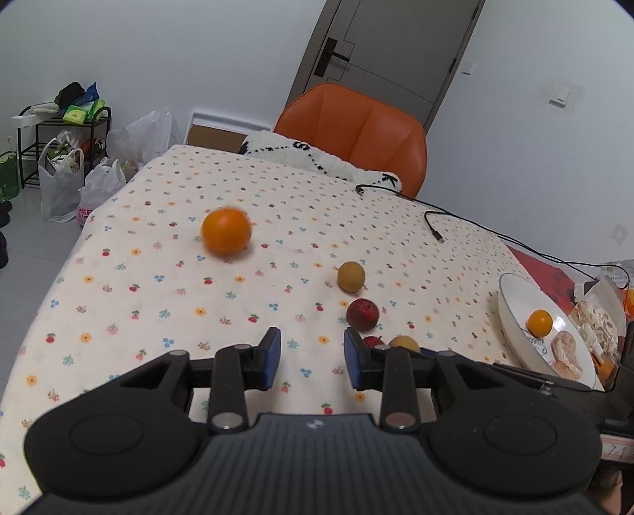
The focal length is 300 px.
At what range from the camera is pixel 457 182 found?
1379mm

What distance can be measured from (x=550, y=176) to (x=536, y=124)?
0.858 feet

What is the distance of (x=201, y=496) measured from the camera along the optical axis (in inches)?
1.41

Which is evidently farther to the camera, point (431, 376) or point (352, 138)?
point (352, 138)

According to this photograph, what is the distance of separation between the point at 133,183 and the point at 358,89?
1.532 metres

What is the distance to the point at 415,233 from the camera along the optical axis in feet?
1.409

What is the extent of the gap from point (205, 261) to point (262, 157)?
600 mm

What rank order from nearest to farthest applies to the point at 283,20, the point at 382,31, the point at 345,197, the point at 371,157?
the point at 345,197, the point at 371,157, the point at 283,20, the point at 382,31

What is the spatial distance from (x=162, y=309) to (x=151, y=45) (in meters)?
1.660

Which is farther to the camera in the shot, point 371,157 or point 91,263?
point 371,157

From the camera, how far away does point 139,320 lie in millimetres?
162

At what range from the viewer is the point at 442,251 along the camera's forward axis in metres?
0.416

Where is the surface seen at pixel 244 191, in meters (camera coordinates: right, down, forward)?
(-0.086, -0.090, 0.346)

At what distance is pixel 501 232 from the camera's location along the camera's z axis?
108.8cm

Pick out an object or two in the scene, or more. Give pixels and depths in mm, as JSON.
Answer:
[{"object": "white plate", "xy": [515, 301], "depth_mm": 346}, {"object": "orange chair", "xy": [357, 131], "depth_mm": 866}, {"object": "red apple", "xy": [363, 314], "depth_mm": 219}]

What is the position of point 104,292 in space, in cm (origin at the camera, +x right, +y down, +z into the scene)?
(-14.4, 1.8, 16.5)

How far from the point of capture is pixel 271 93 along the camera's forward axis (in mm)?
1390

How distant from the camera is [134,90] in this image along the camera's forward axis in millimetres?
1183
